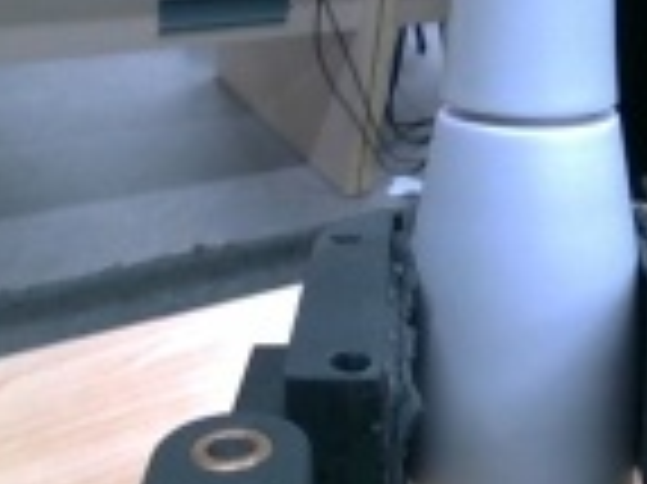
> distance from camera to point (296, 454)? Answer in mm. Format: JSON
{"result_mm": 70}
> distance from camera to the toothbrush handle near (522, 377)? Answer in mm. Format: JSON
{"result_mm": 91}
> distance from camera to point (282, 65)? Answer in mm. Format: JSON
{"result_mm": 1939}
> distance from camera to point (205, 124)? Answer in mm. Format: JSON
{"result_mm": 2043}
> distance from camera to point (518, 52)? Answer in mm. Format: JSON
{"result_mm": 88}
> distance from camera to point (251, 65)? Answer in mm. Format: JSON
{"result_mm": 2061}
